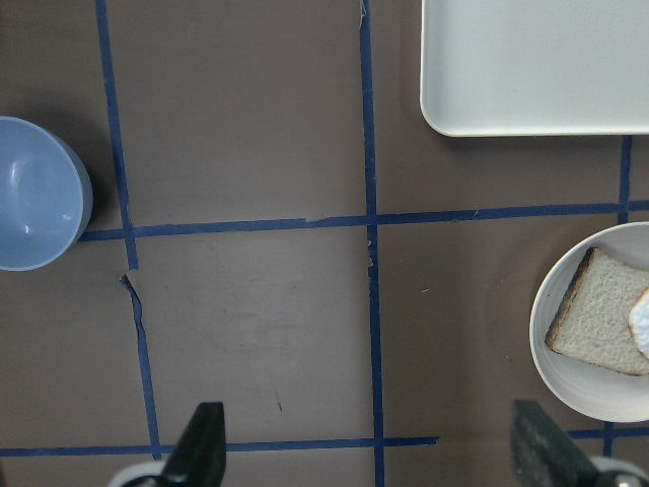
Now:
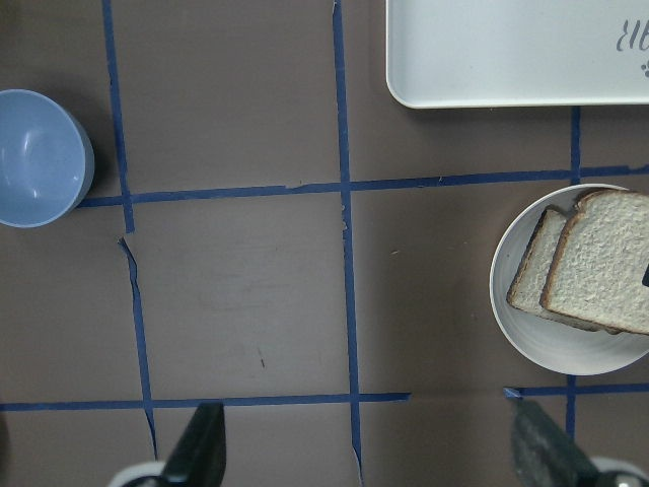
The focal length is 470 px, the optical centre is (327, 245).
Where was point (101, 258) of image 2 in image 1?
[102, 296]
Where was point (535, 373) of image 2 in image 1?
[573, 418]
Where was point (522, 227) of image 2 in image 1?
[565, 266]
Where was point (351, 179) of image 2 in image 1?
[378, 211]
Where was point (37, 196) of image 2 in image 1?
[29, 232]
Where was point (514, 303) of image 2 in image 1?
[555, 347]
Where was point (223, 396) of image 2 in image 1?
[237, 440]
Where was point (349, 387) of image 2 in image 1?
[373, 431]
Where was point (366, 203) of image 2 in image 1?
[394, 238]
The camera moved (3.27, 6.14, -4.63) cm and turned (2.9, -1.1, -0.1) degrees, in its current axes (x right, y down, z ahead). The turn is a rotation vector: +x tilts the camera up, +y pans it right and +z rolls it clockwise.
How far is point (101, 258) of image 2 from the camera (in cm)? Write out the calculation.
In image 1: (102, 296)
Lens distortion: small
Without the rotation = (102, 296) rotated by (-2.9, 1.1, 0.1) degrees = (111, 319)
Shift in y = 319 - 258 = 61 px
Pixels from centre = 319 - 245 = 74 px
Depth = (focal length * move down - pixels from centre * move ahead) / shift = (470 * 6.14 - 74 * (-4.63)) / 61 = (2885.8 - (-342.62)) / 61 = 3228.42 / 61 = 52.9 cm
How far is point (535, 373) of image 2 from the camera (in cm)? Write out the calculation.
In image 1: (573, 418)
Lens distortion: small
Without the rotation = (573, 418) rotated by (-2.9, 1.1, 0.1) degrees = (589, 448)
Shift in y = 448 - 373 = 75 px
Pixels from centre = 448 - 245 = 203 px
Depth = (focal length * move down - pixels from centre * move ahead) / shift = (470 * 6.14 - 203 * (-4.63)) / 75 = (2885.8 - (-939.89)) / 75 = 3825.69 / 75 = 51.0 cm
